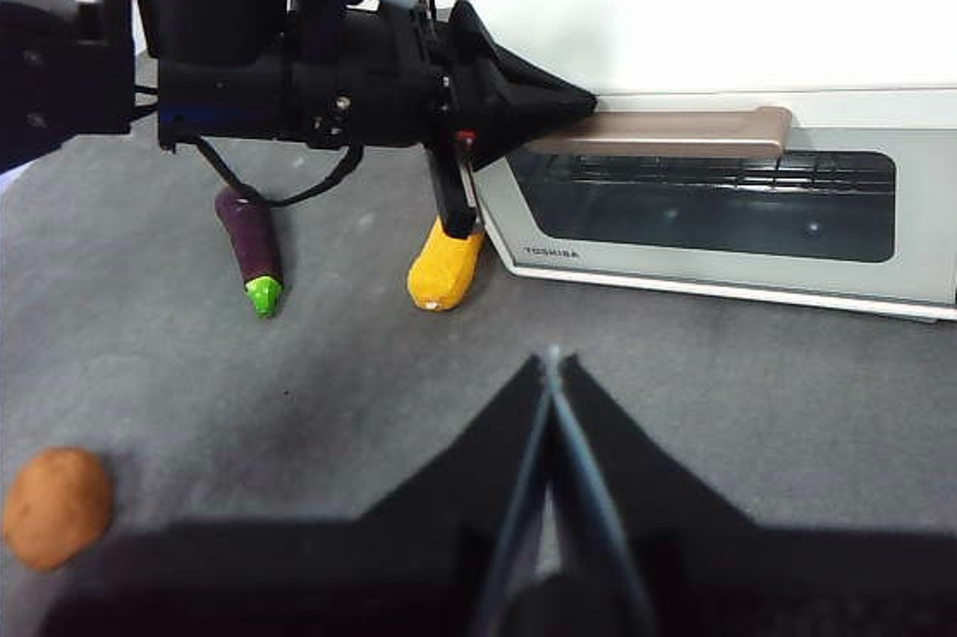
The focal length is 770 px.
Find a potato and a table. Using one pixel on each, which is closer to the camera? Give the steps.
Potato: at (60, 507), depth ~ 50.9 cm
Table: at (820, 416), depth ~ 46.0 cm
Comparison: 46.0 < 50.9
Answer: table
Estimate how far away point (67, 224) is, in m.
0.818
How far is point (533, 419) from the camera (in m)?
0.104
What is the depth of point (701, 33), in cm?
40.5
